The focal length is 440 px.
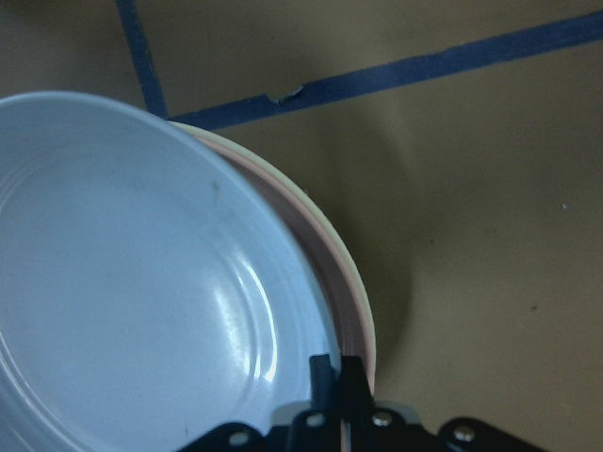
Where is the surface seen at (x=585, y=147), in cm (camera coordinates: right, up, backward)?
(10.8, 3.0, -16.8)

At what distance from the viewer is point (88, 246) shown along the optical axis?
0.172 metres

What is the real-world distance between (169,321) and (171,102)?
99mm

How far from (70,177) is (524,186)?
0.178 meters

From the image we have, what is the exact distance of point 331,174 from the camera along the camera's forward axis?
0.193m

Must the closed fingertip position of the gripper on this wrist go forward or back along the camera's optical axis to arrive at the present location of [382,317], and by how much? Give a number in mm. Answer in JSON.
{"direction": "forward", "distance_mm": 48}

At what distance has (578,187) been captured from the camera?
0.565 feet

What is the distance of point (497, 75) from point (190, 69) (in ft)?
0.419

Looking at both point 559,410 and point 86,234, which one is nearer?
point 86,234

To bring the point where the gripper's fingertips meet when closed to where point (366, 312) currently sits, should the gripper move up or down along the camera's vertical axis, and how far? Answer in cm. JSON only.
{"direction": "up", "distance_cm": 2.4}

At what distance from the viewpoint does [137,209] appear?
16.4 centimetres

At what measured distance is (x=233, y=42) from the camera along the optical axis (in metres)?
0.187

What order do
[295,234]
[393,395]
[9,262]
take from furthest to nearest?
1. [393,395]
2. [9,262]
3. [295,234]

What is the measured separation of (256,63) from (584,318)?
0.178 m

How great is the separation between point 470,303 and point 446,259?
0.024 m

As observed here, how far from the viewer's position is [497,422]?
211 millimetres

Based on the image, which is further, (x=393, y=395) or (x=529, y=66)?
(x=393, y=395)

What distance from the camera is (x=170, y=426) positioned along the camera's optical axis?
19.8cm

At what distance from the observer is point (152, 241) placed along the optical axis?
0.166 meters

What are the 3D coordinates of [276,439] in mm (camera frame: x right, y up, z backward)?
(-7, -55, -112)

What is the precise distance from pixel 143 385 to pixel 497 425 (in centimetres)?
16.6

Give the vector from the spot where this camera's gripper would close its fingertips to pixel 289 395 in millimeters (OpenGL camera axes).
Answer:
(-17, -11, -18)

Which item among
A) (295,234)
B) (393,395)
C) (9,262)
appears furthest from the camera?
(393,395)

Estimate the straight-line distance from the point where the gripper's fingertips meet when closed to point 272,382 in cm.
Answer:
2.9

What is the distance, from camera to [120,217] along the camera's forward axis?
6.54 inches

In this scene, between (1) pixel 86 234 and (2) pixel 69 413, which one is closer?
(1) pixel 86 234

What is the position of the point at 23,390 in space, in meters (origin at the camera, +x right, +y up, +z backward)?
(-0.126, -0.074, -0.195)
